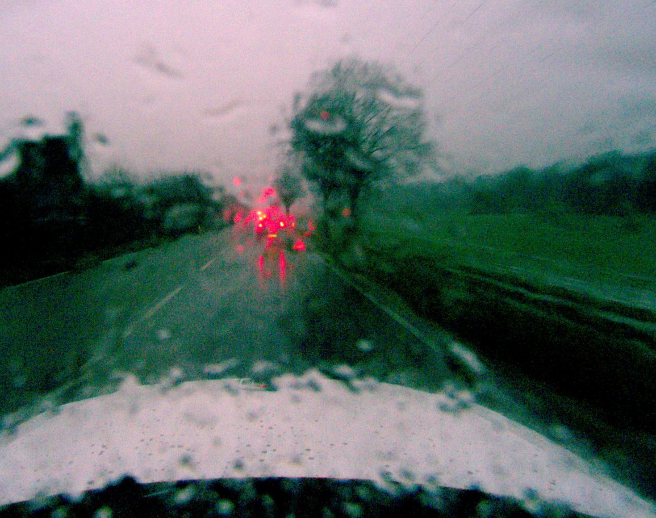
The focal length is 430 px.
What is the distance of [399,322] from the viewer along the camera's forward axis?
6634 millimetres

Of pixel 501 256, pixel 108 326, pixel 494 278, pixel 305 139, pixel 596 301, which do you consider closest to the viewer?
pixel 108 326

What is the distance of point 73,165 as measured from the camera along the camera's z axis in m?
16.2

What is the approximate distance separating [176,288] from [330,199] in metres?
30.6

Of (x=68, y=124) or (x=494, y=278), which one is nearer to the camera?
(x=68, y=124)

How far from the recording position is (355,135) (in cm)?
2784

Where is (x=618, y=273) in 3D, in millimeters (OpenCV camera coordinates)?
(13662, 529, 23626)

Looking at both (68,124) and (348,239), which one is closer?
(68,124)

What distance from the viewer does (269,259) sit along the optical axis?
2246cm

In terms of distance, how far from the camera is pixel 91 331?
220 inches

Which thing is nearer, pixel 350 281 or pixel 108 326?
pixel 108 326

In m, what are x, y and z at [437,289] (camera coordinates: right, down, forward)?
(2.05, 0.54, 8.96)

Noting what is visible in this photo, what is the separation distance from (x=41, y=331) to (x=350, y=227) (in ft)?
76.6

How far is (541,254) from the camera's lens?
34.1 metres

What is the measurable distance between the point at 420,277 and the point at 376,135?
17.8 meters

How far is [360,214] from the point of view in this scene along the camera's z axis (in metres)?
27.7

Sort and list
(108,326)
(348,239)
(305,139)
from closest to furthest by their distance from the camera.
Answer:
(108,326) < (305,139) < (348,239)

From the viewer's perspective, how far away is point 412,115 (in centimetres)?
2369

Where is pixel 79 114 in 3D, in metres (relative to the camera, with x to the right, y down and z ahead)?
(-10.30, -5.86, 16.11)

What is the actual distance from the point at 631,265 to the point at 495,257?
6920mm

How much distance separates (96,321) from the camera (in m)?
6.04

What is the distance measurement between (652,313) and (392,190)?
11969 mm

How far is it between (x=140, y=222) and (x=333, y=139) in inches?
772
